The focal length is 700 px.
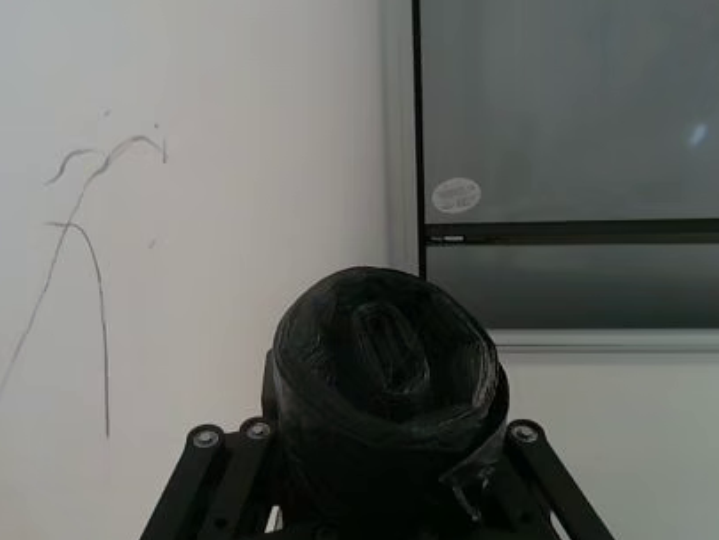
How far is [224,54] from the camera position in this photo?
0.477m

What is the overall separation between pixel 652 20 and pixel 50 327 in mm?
1217

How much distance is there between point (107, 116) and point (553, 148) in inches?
42.13

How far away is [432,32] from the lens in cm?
126.3

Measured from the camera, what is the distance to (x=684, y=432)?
97.9 cm

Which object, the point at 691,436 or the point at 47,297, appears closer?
the point at 47,297

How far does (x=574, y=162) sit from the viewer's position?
1.295 m

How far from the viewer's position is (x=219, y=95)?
0.476 m

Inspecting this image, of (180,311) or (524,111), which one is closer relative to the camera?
(180,311)

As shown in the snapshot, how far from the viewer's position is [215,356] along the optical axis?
0.490 metres

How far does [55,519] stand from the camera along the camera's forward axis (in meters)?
0.323

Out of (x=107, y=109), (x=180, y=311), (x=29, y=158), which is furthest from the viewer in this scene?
(x=180, y=311)

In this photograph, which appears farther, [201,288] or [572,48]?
[572,48]

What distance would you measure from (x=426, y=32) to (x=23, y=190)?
1081 mm

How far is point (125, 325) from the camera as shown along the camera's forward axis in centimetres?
37.0

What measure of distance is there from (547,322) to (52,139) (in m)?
1.166

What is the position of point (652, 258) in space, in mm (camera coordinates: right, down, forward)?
(542, -20, 1310)

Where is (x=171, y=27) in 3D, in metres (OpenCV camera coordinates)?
(-0.108, -0.138, 0.403)

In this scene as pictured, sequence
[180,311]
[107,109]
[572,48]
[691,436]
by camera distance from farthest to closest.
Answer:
[572,48], [691,436], [180,311], [107,109]

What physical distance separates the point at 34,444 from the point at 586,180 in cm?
116.7

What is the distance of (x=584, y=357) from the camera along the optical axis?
96.5 centimetres

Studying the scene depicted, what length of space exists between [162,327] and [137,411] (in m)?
0.052

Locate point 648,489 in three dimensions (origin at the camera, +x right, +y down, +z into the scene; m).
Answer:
(0.412, 0.313, 0.988)
